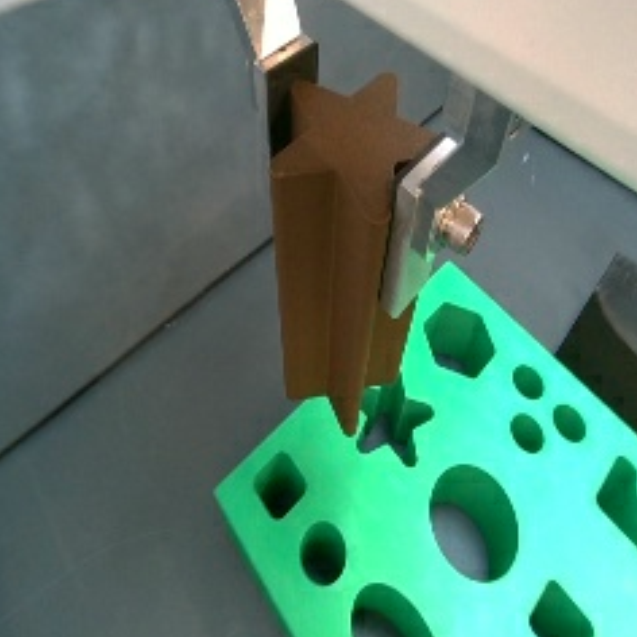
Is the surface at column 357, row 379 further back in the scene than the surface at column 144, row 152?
No
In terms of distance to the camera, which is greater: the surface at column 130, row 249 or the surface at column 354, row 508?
The surface at column 130, row 249
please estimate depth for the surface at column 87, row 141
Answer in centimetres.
32.5 cm
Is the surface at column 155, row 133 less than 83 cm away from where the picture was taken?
Yes
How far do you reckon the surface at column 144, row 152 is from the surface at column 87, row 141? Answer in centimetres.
4.2 cm
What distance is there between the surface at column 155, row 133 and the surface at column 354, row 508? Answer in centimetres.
27.6 cm
